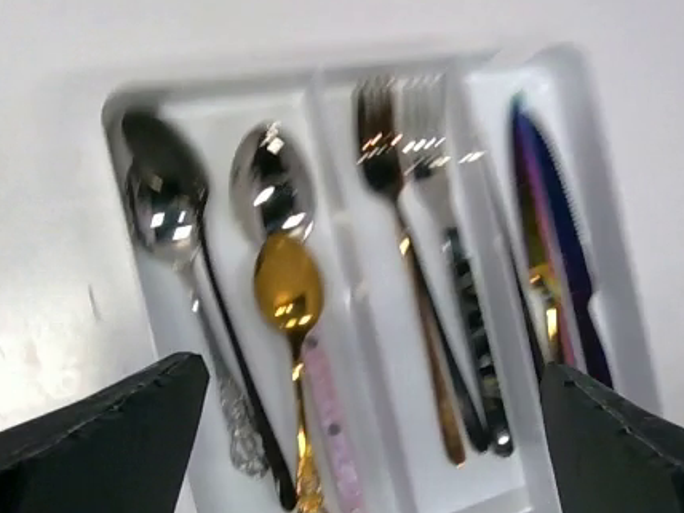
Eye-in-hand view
**Question:** How far am I from the pink handle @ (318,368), measured at the fingertips?
(a) 0.08 metres
(b) 0.17 metres
**Answer:** b

**Question:** How far are you from the slim polished metal spoon @ (165,184)? Measure from the fingertips.
(a) 0.11 metres
(b) 0.18 metres
(c) 0.32 metres
**Answer:** b

**Question:** Is 0.11 metres more than the distance from the fingertips to the gold spoon @ (286,277)?
(a) Yes
(b) No
**Answer:** b

